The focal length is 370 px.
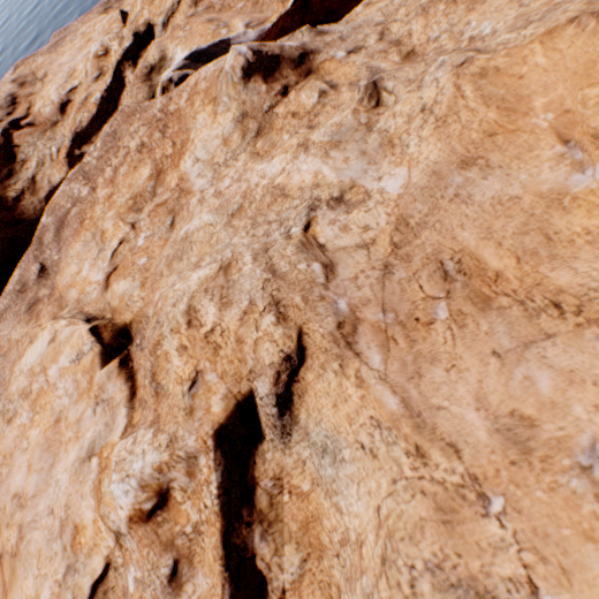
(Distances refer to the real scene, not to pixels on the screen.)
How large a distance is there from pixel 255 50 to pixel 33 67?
131ft

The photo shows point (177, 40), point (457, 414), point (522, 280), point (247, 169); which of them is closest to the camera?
point (457, 414)

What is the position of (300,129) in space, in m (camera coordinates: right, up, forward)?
(0.06, 9.42, 21.04)

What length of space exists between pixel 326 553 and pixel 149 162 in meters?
25.2

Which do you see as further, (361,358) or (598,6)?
(598,6)

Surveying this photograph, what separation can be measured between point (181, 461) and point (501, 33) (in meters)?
21.9

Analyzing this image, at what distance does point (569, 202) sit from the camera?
1233 centimetres

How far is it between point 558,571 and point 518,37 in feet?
60.9

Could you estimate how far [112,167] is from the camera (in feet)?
87.9

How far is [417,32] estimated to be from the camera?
71.1ft

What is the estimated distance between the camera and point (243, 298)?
14374 mm

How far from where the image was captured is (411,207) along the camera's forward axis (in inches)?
576

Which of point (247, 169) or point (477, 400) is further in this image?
point (247, 169)

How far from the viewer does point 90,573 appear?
13.9m

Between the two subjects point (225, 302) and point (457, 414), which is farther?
point (225, 302)

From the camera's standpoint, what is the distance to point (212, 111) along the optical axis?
83.3ft

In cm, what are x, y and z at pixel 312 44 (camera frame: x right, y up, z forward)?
(88, 1626, 2440)

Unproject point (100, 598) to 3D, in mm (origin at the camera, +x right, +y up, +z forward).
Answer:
(-7474, -11279, 13546)

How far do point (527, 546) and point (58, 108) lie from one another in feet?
170

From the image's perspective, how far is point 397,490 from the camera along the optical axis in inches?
376

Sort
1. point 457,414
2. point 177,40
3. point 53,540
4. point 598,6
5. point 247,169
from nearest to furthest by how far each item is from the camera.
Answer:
1. point 457,414
2. point 598,6
3. point 53,540
4. point 247,169
5. point 177,40

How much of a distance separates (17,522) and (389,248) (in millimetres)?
19904

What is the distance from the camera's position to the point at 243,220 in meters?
18.6
